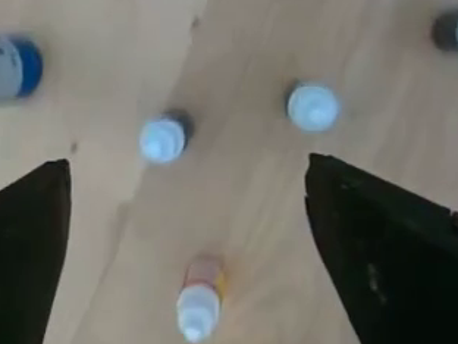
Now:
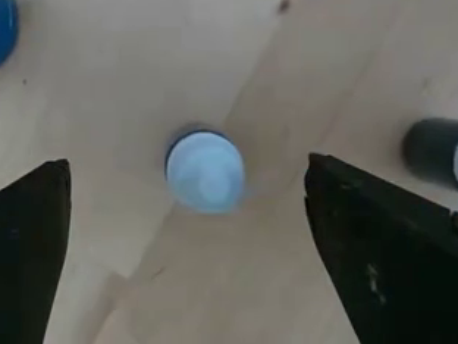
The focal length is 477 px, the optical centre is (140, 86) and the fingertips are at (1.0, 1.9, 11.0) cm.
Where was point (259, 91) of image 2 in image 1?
[188, 79]
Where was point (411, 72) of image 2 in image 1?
[287, 49]
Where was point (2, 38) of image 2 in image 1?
[31, 76]
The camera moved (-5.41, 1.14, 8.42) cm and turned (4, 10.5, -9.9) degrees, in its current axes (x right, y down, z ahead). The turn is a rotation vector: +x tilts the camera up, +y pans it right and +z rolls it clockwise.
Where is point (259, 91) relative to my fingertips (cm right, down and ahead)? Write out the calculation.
Match in image 1: (188, 79)
Lens distortion: small
With the camera's turn undone = (188, 79) rotated by (-4, -10.5, 9.9) degrees = (98, 113)
Parallax in x = 98 - 259 = -161 px
Pixels from centre = 98 - 140 = -42 px
Depth = (focal length * move right - pixels from centre * move ahead) / parallax = (477 * (-5.41) - (-42) * 8.42) / (-161) = (-2580.57 - (-353.64)) / (-161) = -2226.93 / (-161) = 13.8 cm
Right of the camera = (x - centre x) * depth / focal length = (259 - 140) * 13.8 / 477 = 3.4 cm
Down from the camera = (y - centre y) * depth / focal length = (91 - 86) * 13.8 / 477 = 0.1 cm
From the fingertips = (right, down, depth) - fingertips = (3.4, 0.1, 13.8) - (1.0, 1.9, 11.0) = (2.4, -1.8, 2.8) cm
Would closing now pinch that exact spot? no
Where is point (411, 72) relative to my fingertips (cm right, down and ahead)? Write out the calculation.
Match in image 1: (287, 49)
Lens distortion: small
With the camera's turn undone = (287, 49) rotated by (-4, -10.5, 9.9) degrees = (197, 100)
Parallax in x = 197 - 411 = -214 px
Pixels from centre = 197 - 140 = 57 px
Depth = (focal length * move right - pixels from centre * move ahead) / parallax = (477 * (-5.41) - 57 * 8.42) / (-214) = (-2580.57 - 479.94) / (-214) = -3060.51 / (-214) = 14.3 cm
Right of the camera = (x - centre x) * depth / focal length = (411 - 140) * 14.3 / 477 = 8.1 cm
Down from the camera = (y - centre y) * depth / focal length = (72 - 86) * 14.3 / 477 = -0.4 cm
From the fingertips = (right, down, depth) - fingertips = (8.1, -0.4, 14.3) - (1.0, 1.9, 11.0) = (7.1, -2.3, 3.3) cm
Would closing now pinch that exact spot? no
